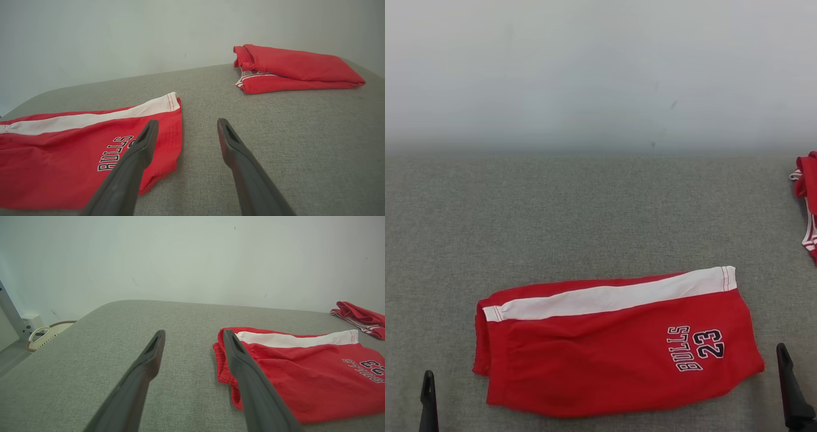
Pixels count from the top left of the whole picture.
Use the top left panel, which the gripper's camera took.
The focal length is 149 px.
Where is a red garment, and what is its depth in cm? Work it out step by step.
Pixel: (295, 67)
Edge pixels: (241, 69), (346, 63)
Size in the image = √((346 - 241)² + (69 - 63)²) = 105 px
Actual size ≈ 19.1 cm
Depth = focal length · actual size / size in the image = 149 · 19.1 / 105 = 27.1 cm
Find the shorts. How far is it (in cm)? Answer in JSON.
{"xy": [60, 158], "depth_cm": 18.4}
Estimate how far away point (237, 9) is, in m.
0.441
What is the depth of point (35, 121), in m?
0.229
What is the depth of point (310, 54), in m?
0.278
